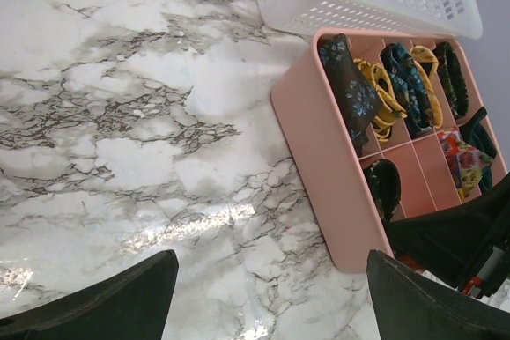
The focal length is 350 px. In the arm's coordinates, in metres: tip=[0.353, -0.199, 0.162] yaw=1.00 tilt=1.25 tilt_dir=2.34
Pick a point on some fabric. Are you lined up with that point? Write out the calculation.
Fabric: at (358, 101)
Spot straight below the gripper: (166, 286)
Gap right in the picture: about 0.111 m
Gap up in the picture: about 0.149 m
Picture right, in the arm's axes = (cos(yaw), sin(yaw)) = (cos(1.00), sin(1.00)) = (0.540, 0.841)
Picture up, in the arm's axes = (-sin(yaw), cos(yaw)) = (-0.841, 0.540)
Move = gap right * picture right + gap up * picture up = 0.111 * (0.540, 0.841) + 0.149 * (-0.841, 0.540) = (-0.065, 0.174) m
New position = tip + move = (0.353, -0.199) + (-0.065, 0.174) = (0.288, -0.025) m
Length of the move = sqrt((-0.065)^2 + 0.174^2) = 0.186 m
Lined up (within 0.02 m)? 0.186 >= 0.02, so no
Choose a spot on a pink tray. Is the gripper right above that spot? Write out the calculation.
Pink tray: at (329, 166)
Spot straight below the gripper: (166, 286)
Gap right in the picture: about 0.119 m
Gap up in the picture: about 0.109 m
Picture right, in the arm's axes = (cos(yaw), sin(yaw)) = (cos(1.00), sin(1.00)) = (0.540, 0.841)
Picture up, in the arm's axes = (-sin(yaw), cos(yaw)) = (-0.841, 0.540)
Move = gap right * picture right + gap up * picture up = 0.119 * (0.540, 0.841) + 0.109 * (-0.841, 0.540) = (-0.027, 0.159) m
New position = tip + move = (0.353, -0.199) + (-0.027, 0.159) = (0.326, -0.040) m
Length of the move = sqrt((-0.027)^2 + 0.159^2) = 0.161 m
Lined up (within 0.02 m)? 0.161 >= 0.02, so no
